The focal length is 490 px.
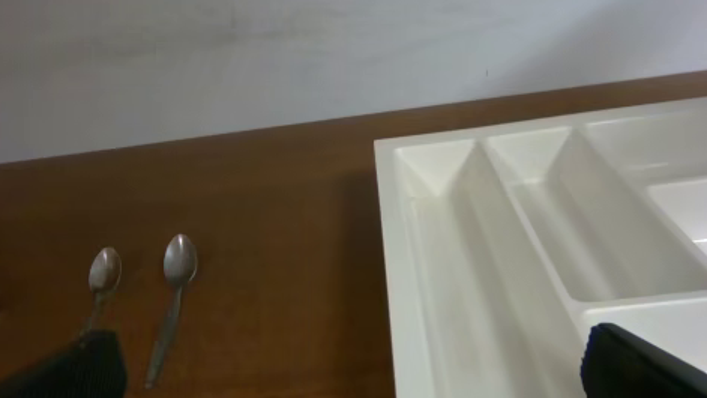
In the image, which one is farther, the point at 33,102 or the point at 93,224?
the point at 33,102

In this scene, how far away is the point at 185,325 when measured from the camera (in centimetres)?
35.6

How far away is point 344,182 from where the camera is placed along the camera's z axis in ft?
1.615

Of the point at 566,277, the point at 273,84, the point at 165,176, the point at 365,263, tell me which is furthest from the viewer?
the point at 273,84

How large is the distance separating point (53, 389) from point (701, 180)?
0.401 m

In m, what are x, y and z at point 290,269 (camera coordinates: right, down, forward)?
(-0.050, 0.056, 0.391)

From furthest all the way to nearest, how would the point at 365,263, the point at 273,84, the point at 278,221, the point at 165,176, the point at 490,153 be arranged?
the point at 273,84, the point at 165,176, the point at 278,221, the point at 490,153, the point at 365,263

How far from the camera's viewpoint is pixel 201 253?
42.8 centimetres

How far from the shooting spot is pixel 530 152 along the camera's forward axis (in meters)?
0.424

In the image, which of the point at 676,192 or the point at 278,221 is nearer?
the point at 676,192

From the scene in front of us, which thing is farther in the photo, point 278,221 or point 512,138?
point 278,221

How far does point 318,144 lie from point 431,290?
277 millimetres

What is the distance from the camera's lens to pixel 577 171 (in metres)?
0.408

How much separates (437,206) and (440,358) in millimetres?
161

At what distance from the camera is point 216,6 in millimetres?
559

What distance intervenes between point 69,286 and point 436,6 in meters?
0.472

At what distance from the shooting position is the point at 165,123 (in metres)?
0.636

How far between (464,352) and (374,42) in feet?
1.309

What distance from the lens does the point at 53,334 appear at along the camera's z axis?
1.209 ft

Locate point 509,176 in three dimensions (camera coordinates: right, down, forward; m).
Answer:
(0.140, -0.021, 0.436)

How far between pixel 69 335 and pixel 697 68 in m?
0.729

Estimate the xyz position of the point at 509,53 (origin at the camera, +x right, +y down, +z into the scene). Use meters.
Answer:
(0.191, -0.178, 0.586)

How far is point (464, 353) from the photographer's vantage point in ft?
0.992
